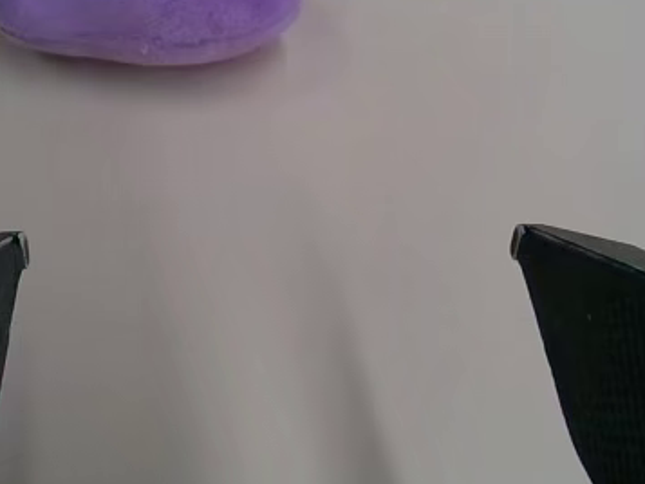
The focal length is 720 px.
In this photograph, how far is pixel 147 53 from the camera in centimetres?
20.3

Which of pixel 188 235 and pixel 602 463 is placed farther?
pixel 188 235

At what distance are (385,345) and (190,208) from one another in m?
0.065

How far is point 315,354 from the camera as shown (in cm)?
17.7

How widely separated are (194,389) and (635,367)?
0.369 ft

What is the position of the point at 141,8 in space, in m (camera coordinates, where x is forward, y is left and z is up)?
(0.197, 0.052, 0.067)

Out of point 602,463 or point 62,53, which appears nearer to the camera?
point 602,463

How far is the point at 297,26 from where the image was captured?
0.240m

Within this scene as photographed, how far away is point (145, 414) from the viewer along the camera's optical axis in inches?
6.44

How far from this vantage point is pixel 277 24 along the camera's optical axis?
0.697 feet

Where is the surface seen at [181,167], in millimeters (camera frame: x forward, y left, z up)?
(204, 41, 22)

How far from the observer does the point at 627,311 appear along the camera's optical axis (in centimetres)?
8.0

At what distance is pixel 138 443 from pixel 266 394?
32 millimetres

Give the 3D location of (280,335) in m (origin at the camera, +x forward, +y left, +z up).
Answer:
(0.179, 0.011, -0.023)

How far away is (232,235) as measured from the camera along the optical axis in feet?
0.631

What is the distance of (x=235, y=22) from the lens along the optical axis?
20.3 centimetres

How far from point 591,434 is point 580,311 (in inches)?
0.56

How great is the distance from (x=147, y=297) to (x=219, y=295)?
18 millimetres

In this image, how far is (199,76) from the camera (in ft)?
0.731

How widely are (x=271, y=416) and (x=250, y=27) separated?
111 mm

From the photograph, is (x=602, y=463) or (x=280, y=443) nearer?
(x=602, y=463)
